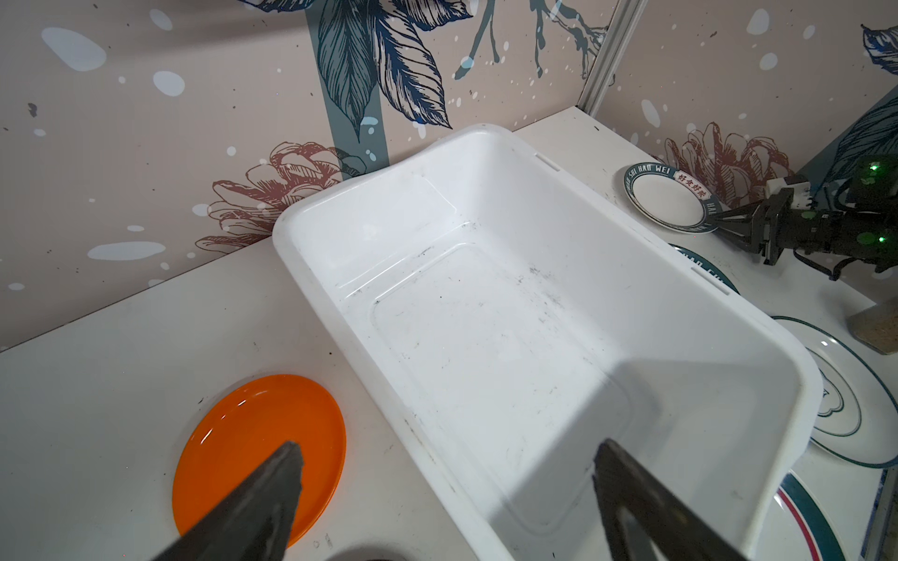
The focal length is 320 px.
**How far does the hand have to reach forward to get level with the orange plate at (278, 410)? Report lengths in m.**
0.179 metres

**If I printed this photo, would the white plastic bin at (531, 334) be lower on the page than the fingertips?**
no

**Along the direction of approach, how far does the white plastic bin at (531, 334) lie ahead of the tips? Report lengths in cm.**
27.9 centimetres

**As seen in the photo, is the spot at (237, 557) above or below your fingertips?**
below

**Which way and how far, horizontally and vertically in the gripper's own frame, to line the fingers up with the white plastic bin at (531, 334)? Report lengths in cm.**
11.7 centimetres to the right, 16.7 centimetres down

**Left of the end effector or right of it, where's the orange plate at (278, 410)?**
left

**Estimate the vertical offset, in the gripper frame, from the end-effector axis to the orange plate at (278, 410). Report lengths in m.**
0.183 metres down

